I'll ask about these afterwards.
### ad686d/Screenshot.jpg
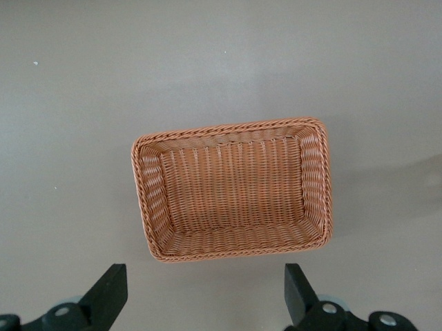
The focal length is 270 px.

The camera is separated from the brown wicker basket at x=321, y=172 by 467 mm.
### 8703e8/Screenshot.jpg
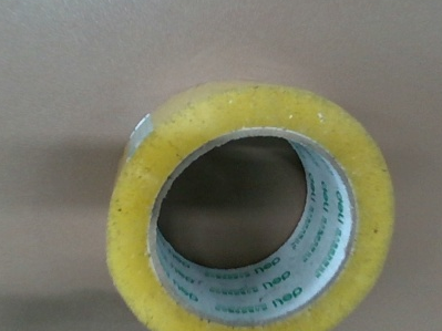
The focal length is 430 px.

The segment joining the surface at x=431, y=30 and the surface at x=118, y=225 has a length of 161 mm.
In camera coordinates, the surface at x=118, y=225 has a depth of 140 mm.
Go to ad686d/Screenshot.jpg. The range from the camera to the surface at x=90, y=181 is 540 mm.
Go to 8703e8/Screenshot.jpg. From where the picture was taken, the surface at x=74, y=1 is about 170 mm away.
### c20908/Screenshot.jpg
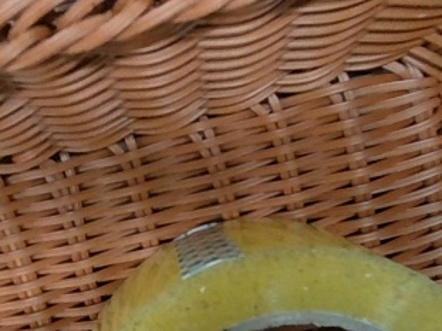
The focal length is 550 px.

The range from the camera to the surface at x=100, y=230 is 164 mm.
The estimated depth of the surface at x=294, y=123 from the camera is 169 mm.
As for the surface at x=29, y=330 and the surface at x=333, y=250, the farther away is the surface at x=29, y=330.
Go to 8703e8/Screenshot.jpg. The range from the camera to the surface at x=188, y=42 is 182 mm.
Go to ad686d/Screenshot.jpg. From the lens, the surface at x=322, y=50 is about 489 mm away.
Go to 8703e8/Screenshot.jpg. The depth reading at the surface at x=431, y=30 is 199 mm.
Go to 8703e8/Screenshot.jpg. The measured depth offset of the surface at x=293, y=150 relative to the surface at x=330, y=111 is 48 mm.
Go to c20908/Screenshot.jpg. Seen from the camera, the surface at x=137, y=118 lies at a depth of 150 mm.
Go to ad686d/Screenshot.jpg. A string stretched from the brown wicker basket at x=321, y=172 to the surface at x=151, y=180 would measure 306 mm.
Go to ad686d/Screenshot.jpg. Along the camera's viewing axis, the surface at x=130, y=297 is 581 mm out.
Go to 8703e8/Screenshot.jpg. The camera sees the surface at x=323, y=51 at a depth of 192 mm.
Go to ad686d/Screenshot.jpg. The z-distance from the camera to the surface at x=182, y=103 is 511 mm.
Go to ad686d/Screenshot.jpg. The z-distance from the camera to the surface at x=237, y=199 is 536 mm.
